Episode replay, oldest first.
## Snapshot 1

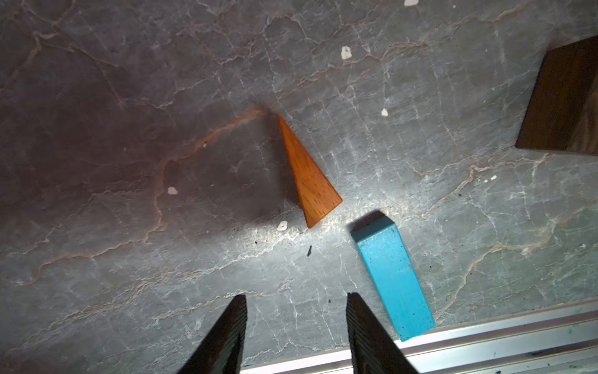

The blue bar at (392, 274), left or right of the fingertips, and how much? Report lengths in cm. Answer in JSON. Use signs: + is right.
{"right_cm": 6.8}
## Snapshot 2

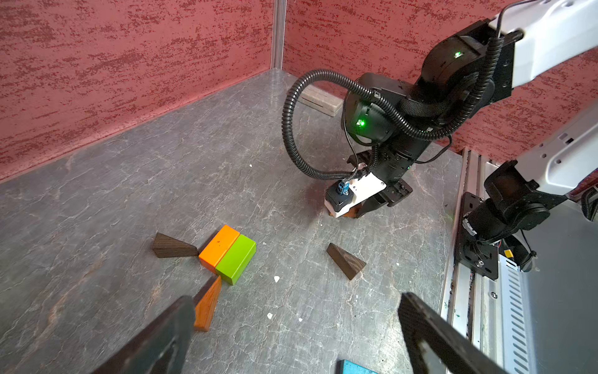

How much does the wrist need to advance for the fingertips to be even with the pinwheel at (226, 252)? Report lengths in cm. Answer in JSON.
{"value_cm": 17.5}
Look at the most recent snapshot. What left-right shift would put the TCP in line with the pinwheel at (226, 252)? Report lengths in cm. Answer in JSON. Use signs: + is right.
{"right_cm": -10.5}
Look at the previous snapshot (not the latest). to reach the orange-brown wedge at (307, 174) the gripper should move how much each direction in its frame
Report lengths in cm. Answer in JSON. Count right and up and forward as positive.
{"right_cm": 0.6, "up_cm": 4.0, "forward_cm": 4.5}
